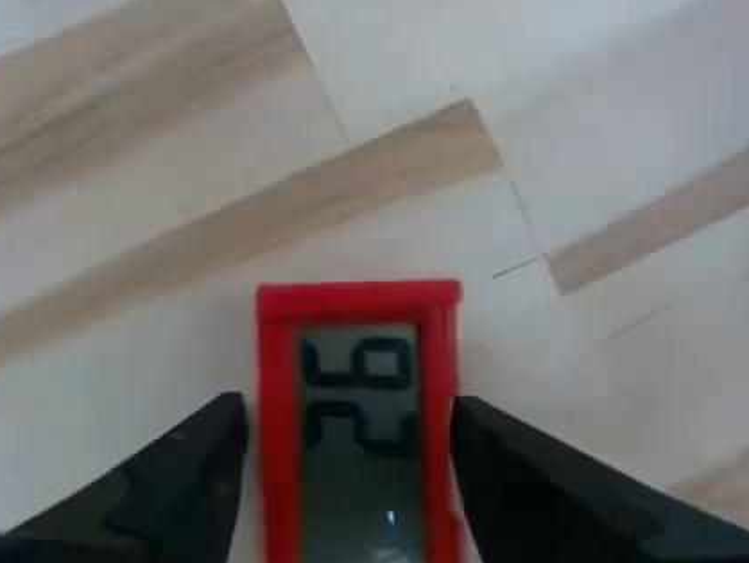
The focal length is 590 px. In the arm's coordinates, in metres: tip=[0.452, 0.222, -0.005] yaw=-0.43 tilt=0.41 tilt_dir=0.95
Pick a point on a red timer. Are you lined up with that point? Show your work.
Red timer: pixel (357, 337)
Going straight down, the gripper lands at: (348, 421)
Offset right in the image ≈ 0.001 m
Offset up in the image ≈ 0.016 m
Image right, in the arm's axes = (cos(yaw), sin(yaw)) = (cos(-0.43), sin(-0.43)) = (0.909, -0.417)
Image up, in the arm's axes = (-sin(yaw), cos(yaw)) = (0.417, 0.909)
Move = offset right * image right + offset up * image up = 0.001 * (0.909, -0.417) + 0.016 * (0.417, 0.909) = (0.008, 0.014) m
Goal = tip + move = (0.452, 0.222) + (0.008, 0.014) = (0.460, 0.236) m
Distance to move = sqrt(0.008^2 + 0.014^2) = 0.016 m
Lined up (within 0.02 m)? 0.016 < 0.02, so yes
